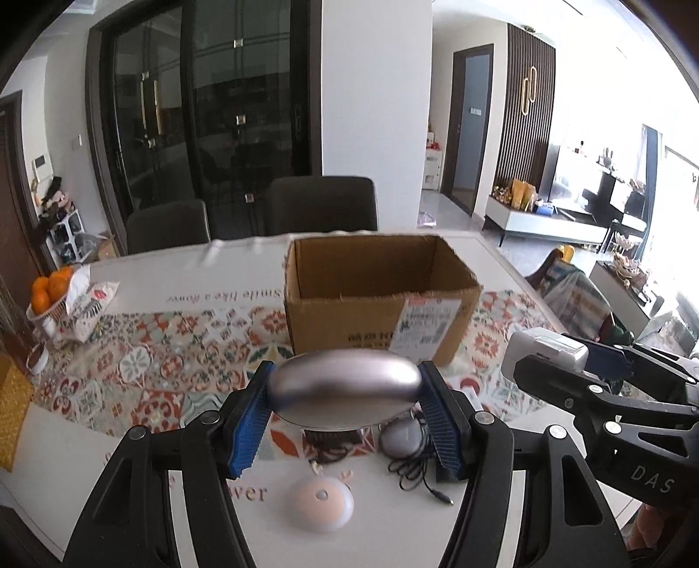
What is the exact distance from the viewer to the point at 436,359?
0.37m

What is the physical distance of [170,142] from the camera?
122.8cm

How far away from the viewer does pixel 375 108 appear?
119.0 cm

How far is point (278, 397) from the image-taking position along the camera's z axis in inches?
3.48

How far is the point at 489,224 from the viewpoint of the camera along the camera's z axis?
2468 mm

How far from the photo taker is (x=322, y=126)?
4.025 ft

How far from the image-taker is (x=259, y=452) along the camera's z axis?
0.947 ft

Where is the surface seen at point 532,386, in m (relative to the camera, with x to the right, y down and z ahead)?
(0.092, 0.044, 0.104)

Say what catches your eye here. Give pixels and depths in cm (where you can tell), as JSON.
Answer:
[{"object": "black cable", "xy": [412, 467]}, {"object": "open cardboard box", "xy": [375, 301], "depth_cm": 28.8}, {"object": "smooth silver oval case", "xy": [345, 386], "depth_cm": 9.1}]

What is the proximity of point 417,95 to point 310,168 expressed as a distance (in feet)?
2.49

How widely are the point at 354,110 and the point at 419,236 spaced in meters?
1.21

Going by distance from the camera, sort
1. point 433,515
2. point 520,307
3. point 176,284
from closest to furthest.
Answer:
point 433,515, point 520,307, point 176,284

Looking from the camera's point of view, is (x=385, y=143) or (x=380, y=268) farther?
(x=385, y=143)

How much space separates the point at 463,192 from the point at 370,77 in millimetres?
2884

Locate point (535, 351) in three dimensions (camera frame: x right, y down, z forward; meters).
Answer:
(0.097, 0.028, 0.112)

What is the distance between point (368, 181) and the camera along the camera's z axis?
85.3 centimetres

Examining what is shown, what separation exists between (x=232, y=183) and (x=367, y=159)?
838mm

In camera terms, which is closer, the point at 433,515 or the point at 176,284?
the point at 433,515
